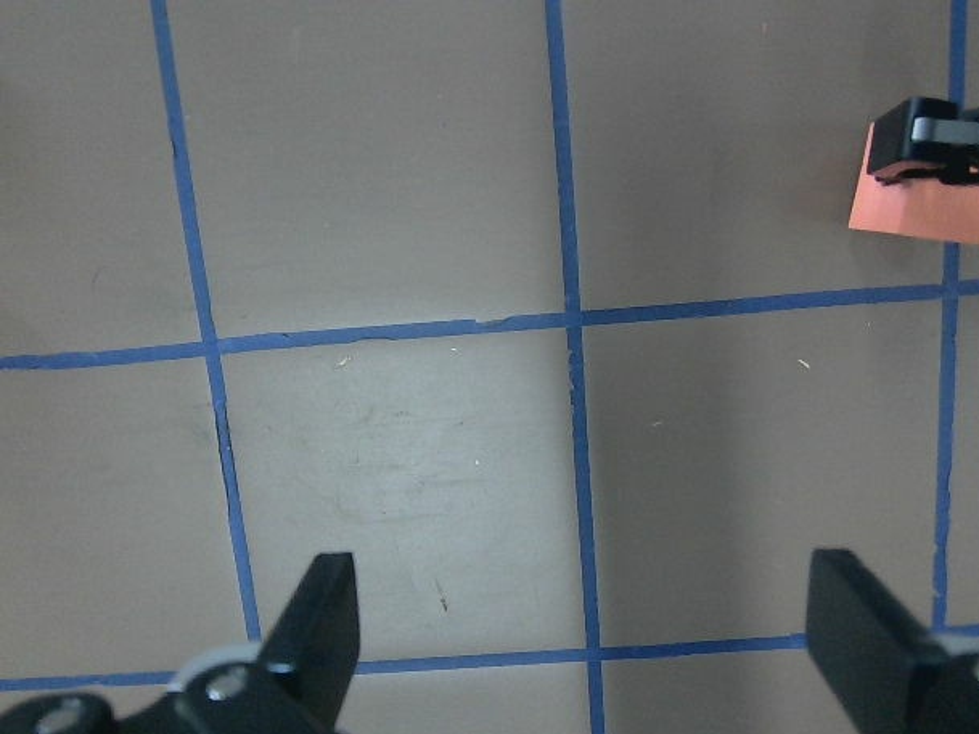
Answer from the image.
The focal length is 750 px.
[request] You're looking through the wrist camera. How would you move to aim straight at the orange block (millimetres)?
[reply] 193mm to the right; 80mm up
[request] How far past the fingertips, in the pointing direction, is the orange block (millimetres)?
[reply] 274mm
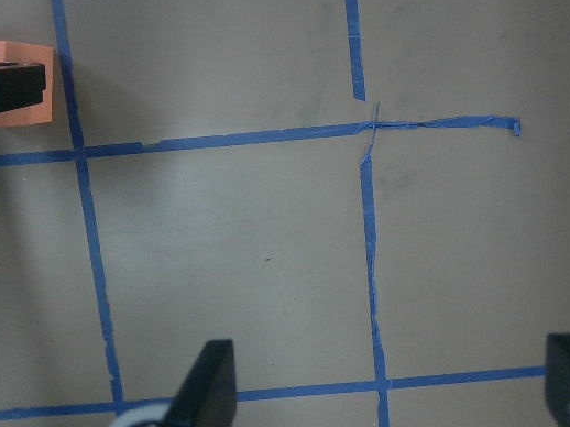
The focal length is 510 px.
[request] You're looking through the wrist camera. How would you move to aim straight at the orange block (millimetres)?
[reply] 259mm to the left; 117mm up
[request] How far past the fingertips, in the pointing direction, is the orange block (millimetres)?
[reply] 216mm
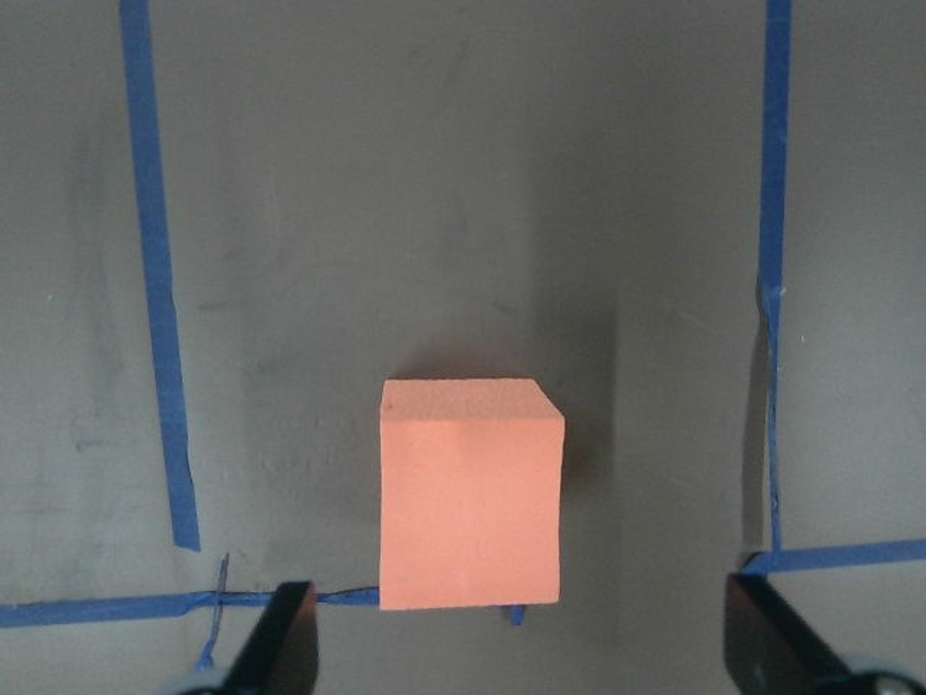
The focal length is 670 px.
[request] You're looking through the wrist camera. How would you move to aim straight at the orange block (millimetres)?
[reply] 11mm to the left; 20mm up
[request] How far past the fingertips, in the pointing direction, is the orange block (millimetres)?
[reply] 51mm
